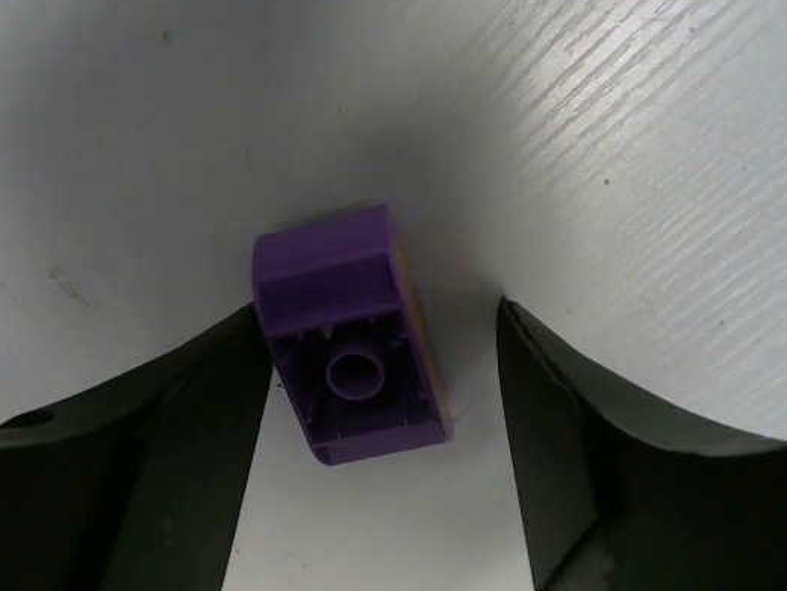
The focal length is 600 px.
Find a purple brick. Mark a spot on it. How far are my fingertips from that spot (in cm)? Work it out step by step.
Where the fingertips would meet: pixel (384, 308), depth ~ 14.9 cm
Purple brick: pixel (336, 302), depth ~ 12.3 cm
Forward = object depth - fingertip depth = 12.3 - 14.9 = -2.6 cm
Right of the fingertips ~ -0.9 cm
Down from the fingertips ~ -0.4 cm
Straight-line distance = sqrt(forward**2 + right**2 + down**2) = sqrt((-2.6)**2 + (-0.9)**2 + (-0.4)**2) = 2.8 cm
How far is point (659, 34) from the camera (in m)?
0.124
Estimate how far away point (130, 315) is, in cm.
15.1
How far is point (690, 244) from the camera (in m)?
0.142
